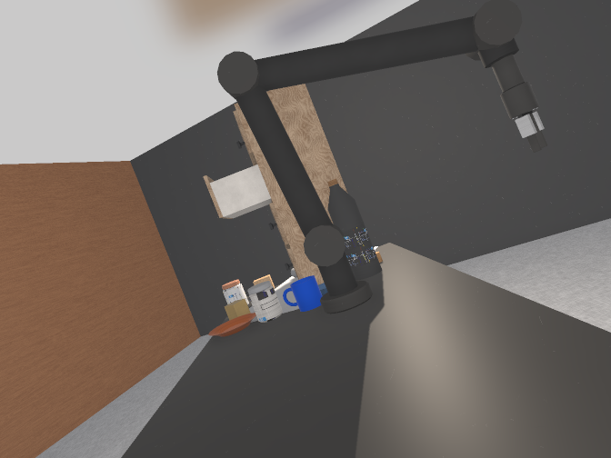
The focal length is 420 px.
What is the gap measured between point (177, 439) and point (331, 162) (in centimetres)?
93.5

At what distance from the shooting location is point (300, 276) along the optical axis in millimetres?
1362

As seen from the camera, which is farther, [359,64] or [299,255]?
[299,255]

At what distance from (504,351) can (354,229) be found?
73.7 cm

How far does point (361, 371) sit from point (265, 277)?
1114mm

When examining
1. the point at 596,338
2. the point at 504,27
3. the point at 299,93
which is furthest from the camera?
the point at 299,93

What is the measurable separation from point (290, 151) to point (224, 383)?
54.1 centimetres

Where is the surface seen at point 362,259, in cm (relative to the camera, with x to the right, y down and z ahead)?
(16.8, 9.1, 125.4)

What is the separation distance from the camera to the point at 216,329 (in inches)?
49.75

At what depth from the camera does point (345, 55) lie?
97.2cm

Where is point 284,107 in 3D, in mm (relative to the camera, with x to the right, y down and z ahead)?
(-69, -386, 1332)

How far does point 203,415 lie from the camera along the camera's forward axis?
689 mm

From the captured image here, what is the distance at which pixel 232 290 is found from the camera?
5.038 feet

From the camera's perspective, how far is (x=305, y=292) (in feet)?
3.685

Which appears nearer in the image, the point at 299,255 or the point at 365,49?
the point at 365,49

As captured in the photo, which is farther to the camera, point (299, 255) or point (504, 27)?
point (299, 255)

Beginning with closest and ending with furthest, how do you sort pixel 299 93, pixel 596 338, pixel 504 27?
pixel 596 338 < pixel 504 27 < pixel 299 93

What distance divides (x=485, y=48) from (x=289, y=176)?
20.62 inches

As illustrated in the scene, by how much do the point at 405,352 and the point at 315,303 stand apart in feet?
1.645

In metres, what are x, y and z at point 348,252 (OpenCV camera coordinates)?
(0.129, 0.070, 1.269)

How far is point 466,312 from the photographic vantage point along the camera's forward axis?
27.90 inches

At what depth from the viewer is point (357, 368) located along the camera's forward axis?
648mm

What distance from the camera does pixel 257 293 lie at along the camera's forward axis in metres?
1.170
